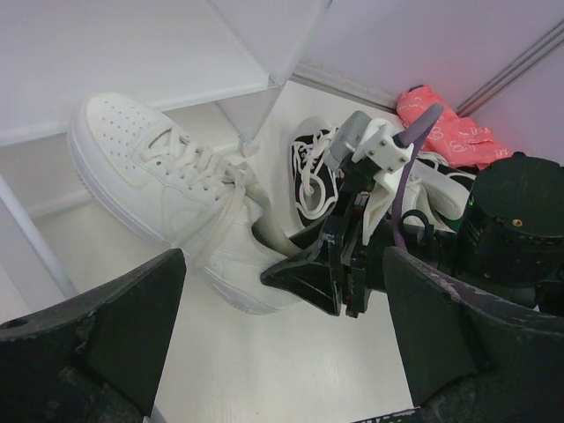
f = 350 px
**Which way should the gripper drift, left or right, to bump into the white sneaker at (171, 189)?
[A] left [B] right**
[A]

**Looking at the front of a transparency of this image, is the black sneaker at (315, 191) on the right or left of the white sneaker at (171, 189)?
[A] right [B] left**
[A]

